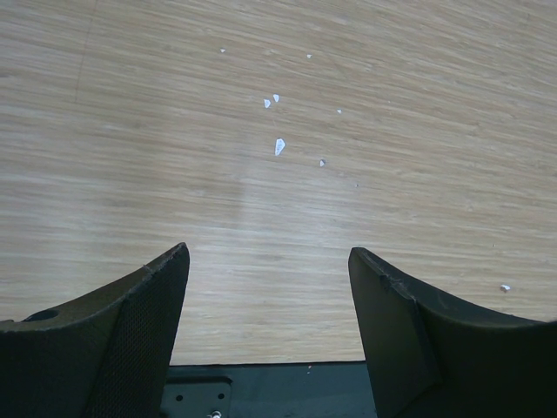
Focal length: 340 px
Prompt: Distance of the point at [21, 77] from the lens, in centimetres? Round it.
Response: 26 centimetres

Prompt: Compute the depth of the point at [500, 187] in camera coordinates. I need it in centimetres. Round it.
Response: 41 centimetres

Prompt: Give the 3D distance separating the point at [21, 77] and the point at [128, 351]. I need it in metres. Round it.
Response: 0.28 metres

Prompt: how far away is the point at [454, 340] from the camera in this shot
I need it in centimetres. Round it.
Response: 6 centimetres

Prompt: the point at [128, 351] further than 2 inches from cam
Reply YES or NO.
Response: YES

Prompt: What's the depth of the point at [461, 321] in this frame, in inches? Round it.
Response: 3 inches

